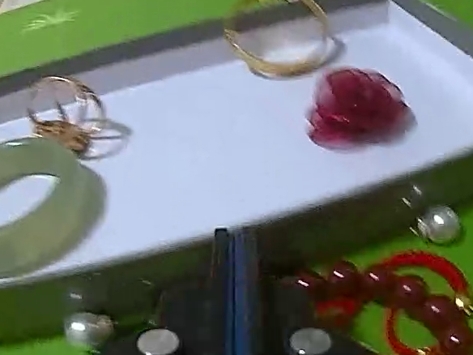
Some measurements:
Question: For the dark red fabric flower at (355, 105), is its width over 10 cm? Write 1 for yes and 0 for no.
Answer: 0

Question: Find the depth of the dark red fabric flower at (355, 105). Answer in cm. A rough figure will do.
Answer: 22 cm.

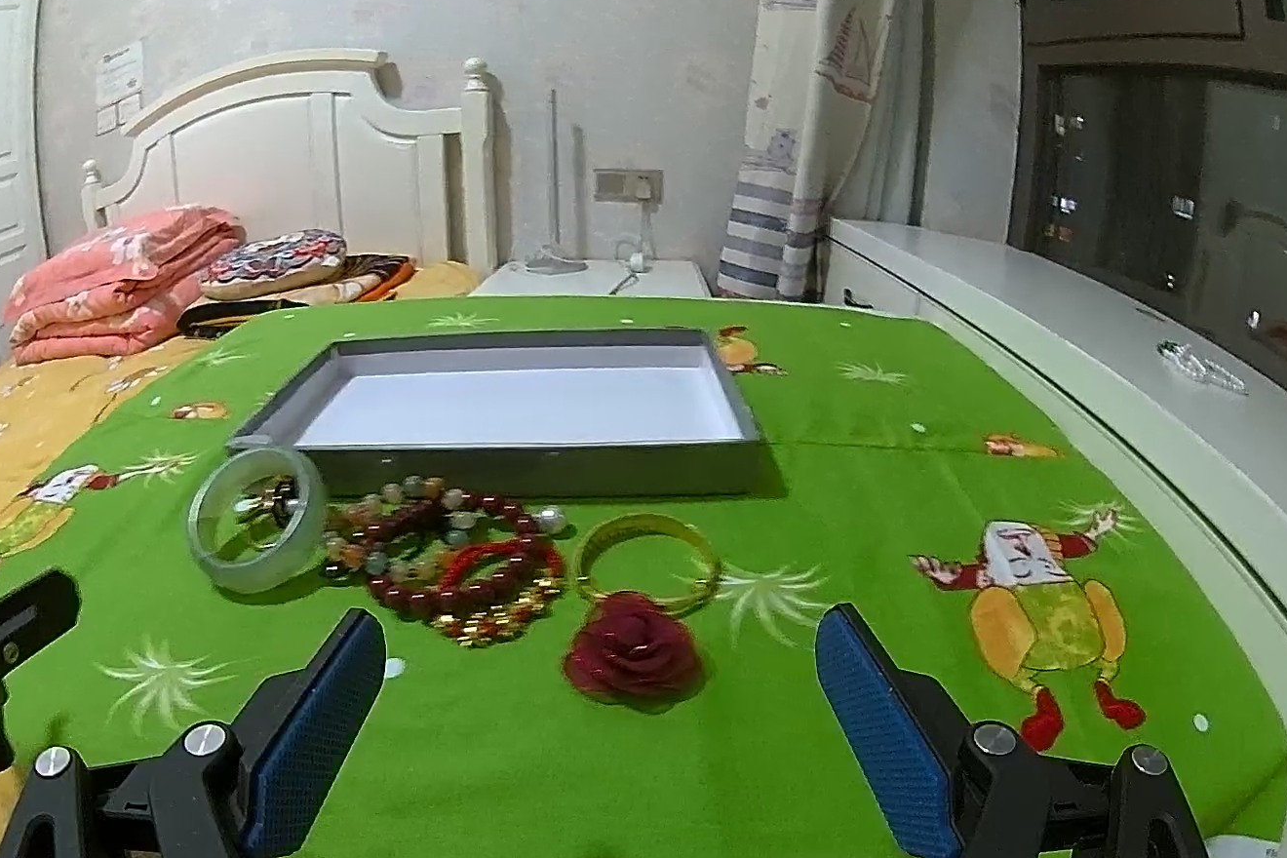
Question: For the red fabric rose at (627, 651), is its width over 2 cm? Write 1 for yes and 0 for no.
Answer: 1

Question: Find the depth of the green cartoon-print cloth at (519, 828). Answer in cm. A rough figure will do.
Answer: 16 cm.

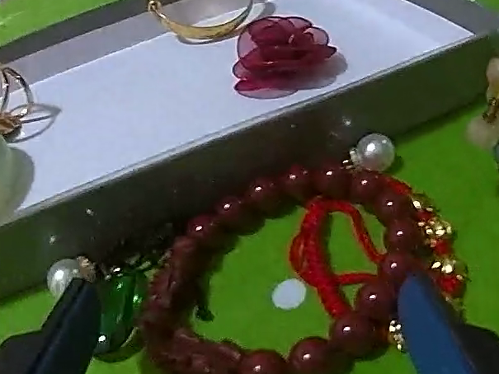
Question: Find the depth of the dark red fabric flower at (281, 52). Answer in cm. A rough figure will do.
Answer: 22 cm.

